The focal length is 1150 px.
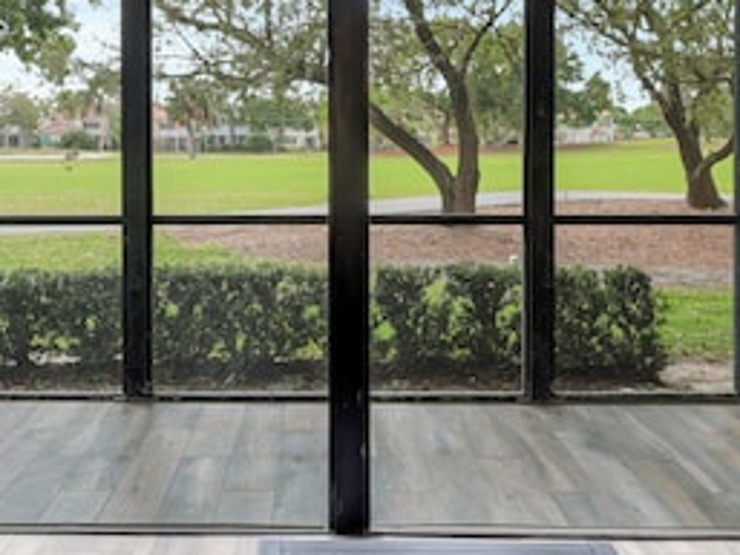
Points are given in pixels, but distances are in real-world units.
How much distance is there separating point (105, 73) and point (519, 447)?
9.43ft

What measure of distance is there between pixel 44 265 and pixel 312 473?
2261mm

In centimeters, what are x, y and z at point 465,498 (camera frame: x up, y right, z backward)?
(-74, 32, -401)

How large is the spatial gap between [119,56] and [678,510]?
349 cm

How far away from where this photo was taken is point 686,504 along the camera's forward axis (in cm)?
404

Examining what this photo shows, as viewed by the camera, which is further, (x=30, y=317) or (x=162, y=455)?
(x=30, y=317)

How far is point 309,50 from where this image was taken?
222 inches

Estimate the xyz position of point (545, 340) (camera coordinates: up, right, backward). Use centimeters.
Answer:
(-28, 79, -532)

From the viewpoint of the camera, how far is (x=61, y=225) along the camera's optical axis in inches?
230

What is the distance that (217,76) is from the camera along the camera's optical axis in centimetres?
568

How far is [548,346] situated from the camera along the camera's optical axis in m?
5.33

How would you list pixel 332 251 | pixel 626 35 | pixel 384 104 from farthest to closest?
pixel 626 35 → pixel 384 104 → pixel 332 251

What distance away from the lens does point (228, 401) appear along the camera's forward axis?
5504mm

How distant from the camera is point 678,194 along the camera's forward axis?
572cm

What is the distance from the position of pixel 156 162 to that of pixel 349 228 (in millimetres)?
2433

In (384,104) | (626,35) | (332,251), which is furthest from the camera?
(626,35)

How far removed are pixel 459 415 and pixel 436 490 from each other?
758mm

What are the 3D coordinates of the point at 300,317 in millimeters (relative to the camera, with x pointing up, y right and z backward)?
(-191, -344, -5665)

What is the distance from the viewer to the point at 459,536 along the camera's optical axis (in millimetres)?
3695

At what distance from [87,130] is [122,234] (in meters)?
0.58

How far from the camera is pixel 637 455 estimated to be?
4585mm

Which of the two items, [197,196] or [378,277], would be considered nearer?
[378,277]
